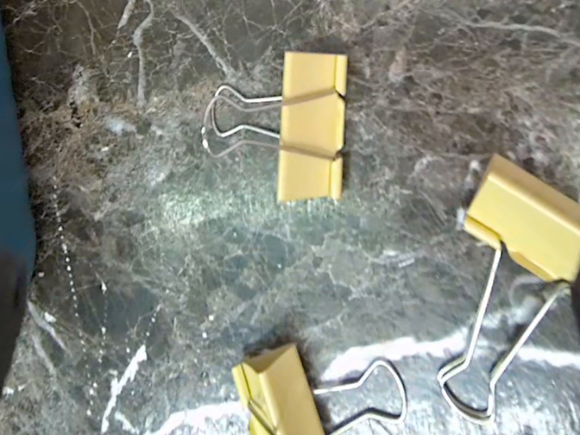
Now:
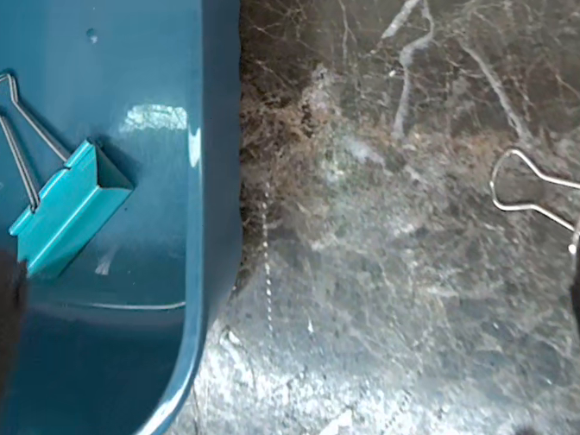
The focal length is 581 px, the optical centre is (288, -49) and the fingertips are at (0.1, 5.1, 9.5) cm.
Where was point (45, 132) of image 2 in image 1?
out of view
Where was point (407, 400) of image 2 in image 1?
[184, 321]
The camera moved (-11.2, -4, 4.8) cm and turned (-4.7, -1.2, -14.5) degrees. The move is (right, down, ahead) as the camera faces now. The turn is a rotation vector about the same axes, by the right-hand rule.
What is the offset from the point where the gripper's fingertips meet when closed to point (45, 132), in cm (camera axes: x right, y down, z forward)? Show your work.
Same point in image 1: out of view, so can't triangulate
Estimated depth ≈ 25.2 cm
Right of the camera ≈ -10.6 cm
Down from the camera ≈ 7.3 cm
Offset = (right, down, depth) - fingertips = (-10.6, 7.3, 25.2) - (0.1, 5.1, 9.5) = (-10.7, 2.2, 15.7) cm
If I closed now, would that point be between the fingertips? no
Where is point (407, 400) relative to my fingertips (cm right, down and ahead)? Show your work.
Same point in image 1: (184, 321)
Lens distortion: small
Corrected for the turn = (184, 321) rotated by (4.7, 1.2, 14.5) degrees = (122, 222)
Parallax in x = 122 - 407 = -285 px
Pixels from centre = 122 - 288 = -166 px
Depth = (focal length · move right - pixels from centre · move ahead) / parallax = (581 · (-11.2) - (-166) · 4.8) / (-285) = (-6507.2 - (-796.8)) / (-285) = -5710.4 / (-285) = 20.0 cm
Right of the camera ≈ 4.1 cm
Down from the camera ≈ 14.4 cm
Offset = (right, down, depth) - fingertips = (4.1, 14.4, 20.0) - (0.1, 5.1, 9.5) = (4.0, 9.3, 10.5) cm
If I closed now, would that point be between the fingertips? no
